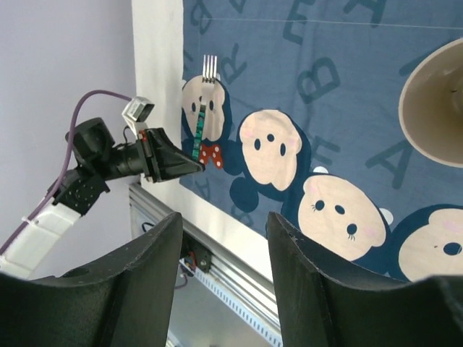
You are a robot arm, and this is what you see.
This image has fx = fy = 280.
> Which side edge of the frame is the beige cup farthest from: left or right?
left
> Does the right half of the photo contain less or more of the beige cup than the left half?
more
